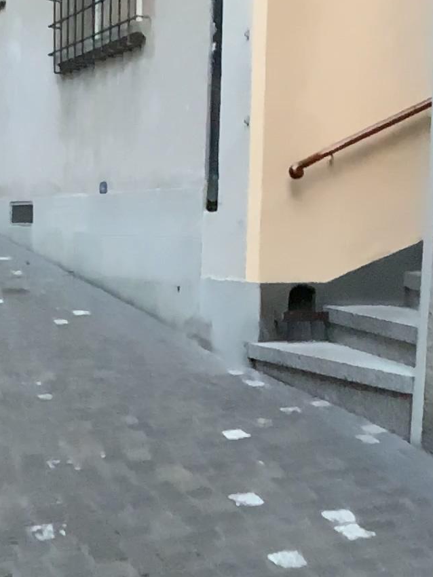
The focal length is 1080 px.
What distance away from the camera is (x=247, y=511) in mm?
3431

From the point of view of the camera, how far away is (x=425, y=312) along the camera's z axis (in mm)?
4157

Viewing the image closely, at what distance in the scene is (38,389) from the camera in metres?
4.59

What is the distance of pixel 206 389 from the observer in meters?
4.74

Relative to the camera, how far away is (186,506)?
3.45 m

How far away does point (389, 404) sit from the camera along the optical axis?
4.59 m
